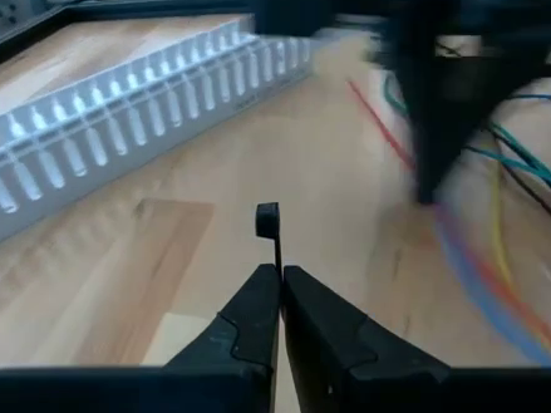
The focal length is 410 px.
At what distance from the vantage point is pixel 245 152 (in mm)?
267

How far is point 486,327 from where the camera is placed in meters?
0.163

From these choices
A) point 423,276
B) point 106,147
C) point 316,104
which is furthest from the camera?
point 316,104

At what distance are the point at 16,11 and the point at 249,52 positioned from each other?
316.4cm

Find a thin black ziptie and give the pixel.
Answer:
[269, 232]

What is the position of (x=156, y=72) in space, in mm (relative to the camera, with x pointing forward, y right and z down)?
(293, -88, -99)

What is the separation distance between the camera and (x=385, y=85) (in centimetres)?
32.2

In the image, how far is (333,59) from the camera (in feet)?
1.212

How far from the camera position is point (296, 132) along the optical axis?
0.917 ft

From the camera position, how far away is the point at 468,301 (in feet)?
0.565

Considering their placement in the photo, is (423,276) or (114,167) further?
(114,167)

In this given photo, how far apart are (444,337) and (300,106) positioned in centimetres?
19.8

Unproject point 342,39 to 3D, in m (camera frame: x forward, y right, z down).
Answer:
(0.405, 0.064, -0.163)

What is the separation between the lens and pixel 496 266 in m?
0.185

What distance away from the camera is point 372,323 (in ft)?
0.239

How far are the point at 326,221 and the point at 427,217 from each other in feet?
0.163

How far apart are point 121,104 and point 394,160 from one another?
0.545ft

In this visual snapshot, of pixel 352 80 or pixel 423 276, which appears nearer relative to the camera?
pixel 423 276
